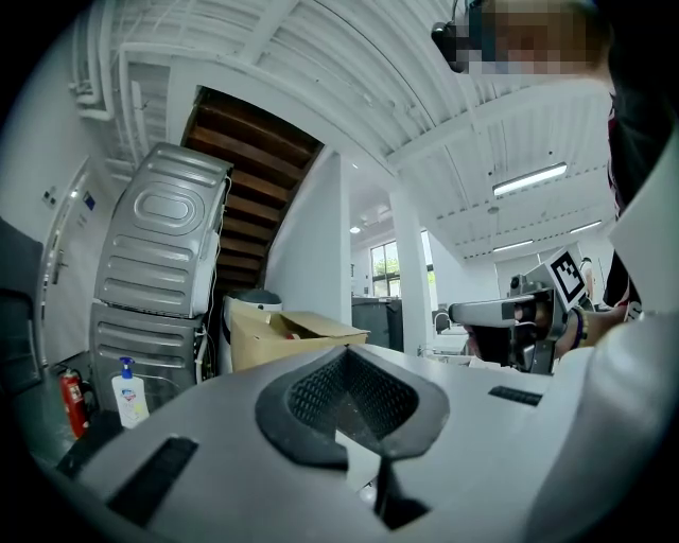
[request] camera to the point at column 314, row 302 distance pls
Tell me briefly.
[reply] Approximately 1.26 metres.
[request] Is distance camera to the point at column 411, row 244 smaller than 0.7 metres?
[reply] no
[request] Distance of the point at column 314, row 302 relative to the point at column 277, row 220? Tell me briefly.
[reply] 1.14 metres or so.
[request] depth from camera for the point at column 305, row 228
Tell me briefly.
[reply] Roughly 1.62 metres from the viewpoint.
[request] Estimate depth: the point at column 277, row 220. Tell me briefly.
[reply] Close to 1.79 metres.
